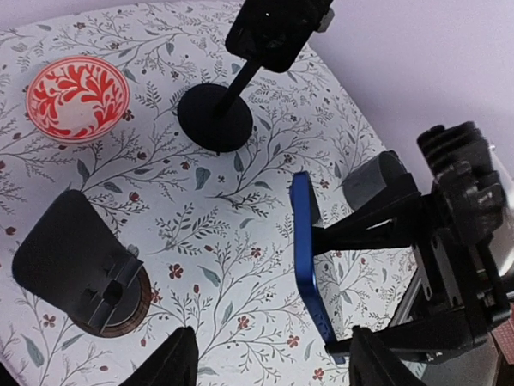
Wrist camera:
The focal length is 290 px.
- fingertip proximity the low stand located at (214, 116) or the blue-edged phone located at (302, 193): The blue-edged phone.
